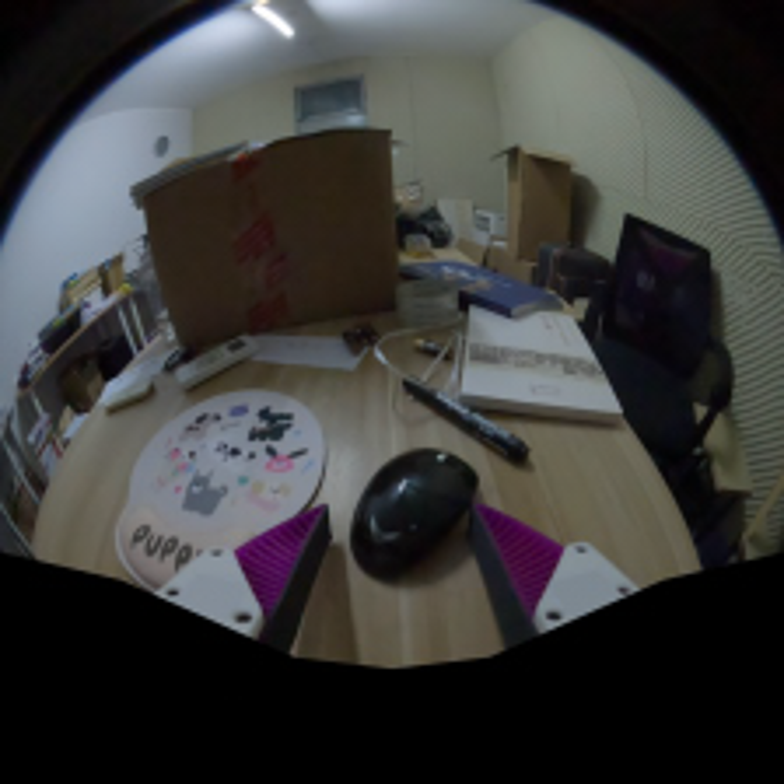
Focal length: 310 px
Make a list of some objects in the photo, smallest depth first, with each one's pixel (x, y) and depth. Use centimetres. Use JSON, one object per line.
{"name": "black computer mouse", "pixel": [414, 498], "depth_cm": 17.7}
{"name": "round cartoon mouse pad", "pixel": [225, 470], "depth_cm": 24.3}
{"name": "black marker pen", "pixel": [470, 421], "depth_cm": 26.4}
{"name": "white remote control", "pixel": [215, 362], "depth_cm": 38.6}
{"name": "large cardboard box", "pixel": [295, 229], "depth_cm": 39.8}
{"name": "white paper sheet", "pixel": [313, 351], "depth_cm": 41.6}
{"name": "clear plastic container", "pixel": [418, 302], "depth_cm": 42.1}
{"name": "blue book", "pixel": [505, 295], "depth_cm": 47.1}
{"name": "large cardboard box", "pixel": [537, 180], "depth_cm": 143.2}
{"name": "white box", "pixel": [488, 225], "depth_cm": 272.1}

